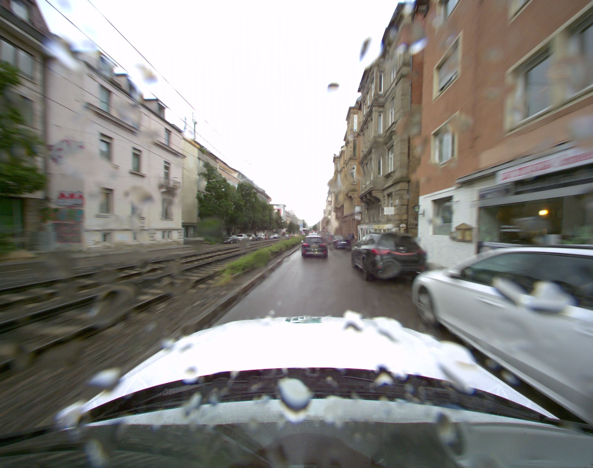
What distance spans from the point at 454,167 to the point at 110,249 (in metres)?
23.1

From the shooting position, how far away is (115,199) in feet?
62.7

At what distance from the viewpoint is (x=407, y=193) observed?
49.8ft

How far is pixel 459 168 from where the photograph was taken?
29.2 feet

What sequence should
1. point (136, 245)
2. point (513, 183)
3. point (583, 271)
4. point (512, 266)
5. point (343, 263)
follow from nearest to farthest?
point (583, 271) → point (512, 266) → point (513, 183) → point (343, 263) → point (136, 245)

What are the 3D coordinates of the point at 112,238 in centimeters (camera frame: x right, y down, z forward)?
(-1604, 52, 1888)

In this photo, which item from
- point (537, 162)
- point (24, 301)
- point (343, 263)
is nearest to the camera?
point (24, 301)

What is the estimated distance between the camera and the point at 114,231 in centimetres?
1920

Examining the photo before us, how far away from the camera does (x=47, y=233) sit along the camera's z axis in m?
16.5

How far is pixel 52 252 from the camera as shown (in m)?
14.4

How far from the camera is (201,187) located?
40338 mm

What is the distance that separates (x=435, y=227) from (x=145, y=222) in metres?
25.4

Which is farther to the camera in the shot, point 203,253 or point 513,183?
point 203,253

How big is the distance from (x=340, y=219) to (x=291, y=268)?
40.4 meters

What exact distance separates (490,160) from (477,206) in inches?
60.5

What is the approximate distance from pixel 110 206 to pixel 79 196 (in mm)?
2422

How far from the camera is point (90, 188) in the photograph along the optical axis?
17.0 m

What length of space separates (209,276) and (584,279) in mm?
8675

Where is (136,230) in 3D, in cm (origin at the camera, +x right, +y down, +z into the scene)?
(-1594, -24, 2152)

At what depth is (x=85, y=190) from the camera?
54.6 feet

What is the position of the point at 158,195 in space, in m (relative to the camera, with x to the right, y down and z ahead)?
(-15.58, -4.03, 24.33)

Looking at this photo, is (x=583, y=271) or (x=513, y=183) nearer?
(x=583, y=271)

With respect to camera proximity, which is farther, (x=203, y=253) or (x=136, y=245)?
(x=136, y=245)
